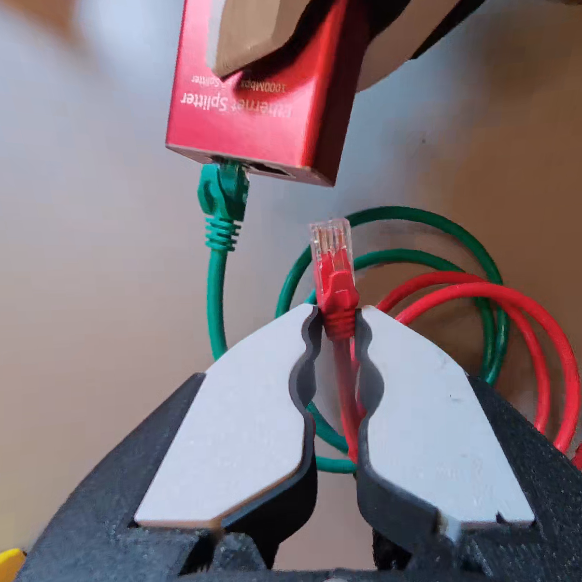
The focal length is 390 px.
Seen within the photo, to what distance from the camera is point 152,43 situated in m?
0.22

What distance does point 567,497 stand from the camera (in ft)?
0.19

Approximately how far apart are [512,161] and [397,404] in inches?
7.02

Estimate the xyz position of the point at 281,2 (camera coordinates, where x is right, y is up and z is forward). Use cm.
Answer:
(-0.1, 7.0, 10.7)

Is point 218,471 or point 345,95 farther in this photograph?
point 345,95

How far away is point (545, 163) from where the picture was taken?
0.20m

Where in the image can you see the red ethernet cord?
(554, 327)

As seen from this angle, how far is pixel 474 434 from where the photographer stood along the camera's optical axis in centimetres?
7.2

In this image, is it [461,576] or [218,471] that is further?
[218,471]

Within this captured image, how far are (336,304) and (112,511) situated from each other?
7.8 centimetres

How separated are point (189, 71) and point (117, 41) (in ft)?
0.36

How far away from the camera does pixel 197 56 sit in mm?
133

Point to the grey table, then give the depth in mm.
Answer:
[0,276], 221 mm

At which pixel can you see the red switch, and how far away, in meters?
(256, 74), 0.125 meters

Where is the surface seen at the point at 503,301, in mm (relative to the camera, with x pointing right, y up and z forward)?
(100, -5, 170)

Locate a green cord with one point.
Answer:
(221, 200)

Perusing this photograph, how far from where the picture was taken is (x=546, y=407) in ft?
0.60

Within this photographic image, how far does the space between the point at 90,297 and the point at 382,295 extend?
15.3 cm

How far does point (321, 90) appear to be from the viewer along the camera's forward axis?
11.7 cm

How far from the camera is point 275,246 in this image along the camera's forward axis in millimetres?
211
